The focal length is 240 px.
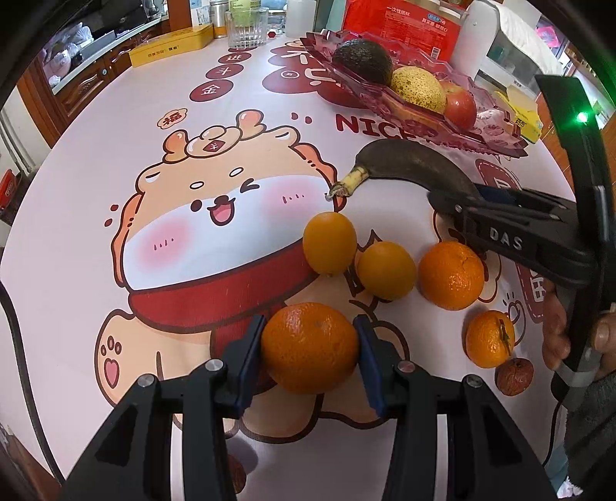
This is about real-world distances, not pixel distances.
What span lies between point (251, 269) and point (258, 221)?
0.111ft

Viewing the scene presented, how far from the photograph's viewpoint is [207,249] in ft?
0.466

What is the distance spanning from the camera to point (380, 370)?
0.240 ft

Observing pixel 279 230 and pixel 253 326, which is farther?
pixel 279 230

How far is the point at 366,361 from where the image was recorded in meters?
0.085

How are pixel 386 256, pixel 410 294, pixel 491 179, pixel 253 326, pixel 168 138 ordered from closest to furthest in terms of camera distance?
pixel 253 326 → pixel 386 256 → pixel 410 294 → pixel 168 138 → pixel 491 179

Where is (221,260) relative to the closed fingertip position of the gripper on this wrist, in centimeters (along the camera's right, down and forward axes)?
(-5.2, -3.5, 1.0)

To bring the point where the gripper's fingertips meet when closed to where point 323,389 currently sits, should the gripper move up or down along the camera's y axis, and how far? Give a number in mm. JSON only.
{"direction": "down", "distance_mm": 20}

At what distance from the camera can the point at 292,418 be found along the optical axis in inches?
4.32

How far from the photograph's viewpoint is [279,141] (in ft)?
0.608

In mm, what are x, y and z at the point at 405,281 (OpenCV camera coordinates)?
(54, 11, 122)

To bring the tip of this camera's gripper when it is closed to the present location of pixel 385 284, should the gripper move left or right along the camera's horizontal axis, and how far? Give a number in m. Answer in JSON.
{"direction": "right", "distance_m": 0.043}

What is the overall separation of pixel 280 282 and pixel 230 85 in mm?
262

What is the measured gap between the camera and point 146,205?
0.150 meters

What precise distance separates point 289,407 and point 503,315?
0.145 m

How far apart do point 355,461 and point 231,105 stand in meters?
0.325

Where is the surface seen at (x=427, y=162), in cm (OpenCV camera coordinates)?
(9.9, -8.1, 16.3)

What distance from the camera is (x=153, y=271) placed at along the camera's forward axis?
0.132m

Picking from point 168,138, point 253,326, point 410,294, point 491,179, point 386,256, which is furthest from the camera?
point 491,179

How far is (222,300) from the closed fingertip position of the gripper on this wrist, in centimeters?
5.0

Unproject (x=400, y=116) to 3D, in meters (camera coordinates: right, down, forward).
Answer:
(0.074, -0.113, 0.149)

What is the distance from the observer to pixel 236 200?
0.158 m

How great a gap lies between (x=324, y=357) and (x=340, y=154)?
0.163 metres

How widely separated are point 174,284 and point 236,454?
0.360 feet

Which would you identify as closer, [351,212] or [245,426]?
[245,426]

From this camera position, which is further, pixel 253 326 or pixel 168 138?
pixel 168 138

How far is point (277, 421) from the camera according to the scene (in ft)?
0.355
